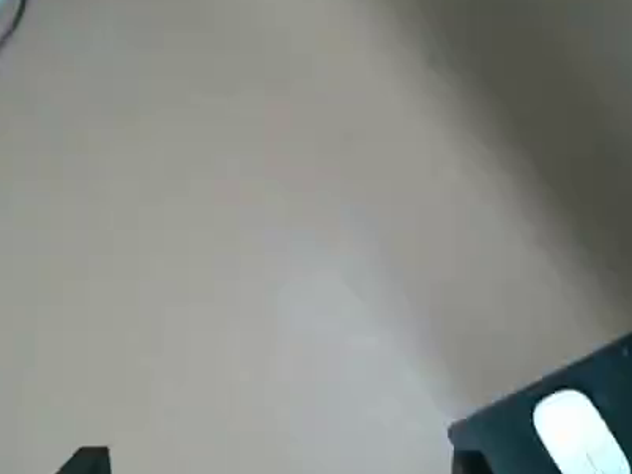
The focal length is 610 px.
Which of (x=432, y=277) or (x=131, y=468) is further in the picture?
(x=131, y=468)

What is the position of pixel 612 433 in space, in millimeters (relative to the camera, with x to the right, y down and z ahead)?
(283, 188, 572)

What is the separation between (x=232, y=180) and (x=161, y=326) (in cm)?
16.8

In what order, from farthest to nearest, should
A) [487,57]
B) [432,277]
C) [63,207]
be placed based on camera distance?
[63,207], [432,277], [487,57]

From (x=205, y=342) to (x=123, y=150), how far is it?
20.6 centimetres

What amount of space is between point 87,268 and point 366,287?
0.28 meters

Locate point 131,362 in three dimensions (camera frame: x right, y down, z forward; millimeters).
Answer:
(-191, 131, 629)

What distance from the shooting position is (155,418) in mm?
635

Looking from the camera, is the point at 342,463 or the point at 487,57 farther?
the point at 342,463

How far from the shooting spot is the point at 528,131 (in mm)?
544

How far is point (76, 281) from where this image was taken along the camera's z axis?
62.4cm

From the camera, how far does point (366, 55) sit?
553 millimetres

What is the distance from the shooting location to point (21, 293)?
63.4cm

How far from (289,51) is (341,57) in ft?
0.16

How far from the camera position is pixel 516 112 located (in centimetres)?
54.3

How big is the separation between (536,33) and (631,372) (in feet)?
1.05

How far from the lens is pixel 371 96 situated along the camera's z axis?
55.8 centimetres

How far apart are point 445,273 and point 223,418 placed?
27.1 centimetres

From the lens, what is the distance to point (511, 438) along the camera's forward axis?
58.6 centimetres

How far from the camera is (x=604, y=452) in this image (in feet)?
1.89

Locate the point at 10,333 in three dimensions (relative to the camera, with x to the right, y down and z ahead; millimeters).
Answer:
(-325, 102, 643)

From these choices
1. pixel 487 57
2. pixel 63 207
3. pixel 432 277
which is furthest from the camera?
pixel 63 207

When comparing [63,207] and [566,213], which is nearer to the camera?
[566,213]
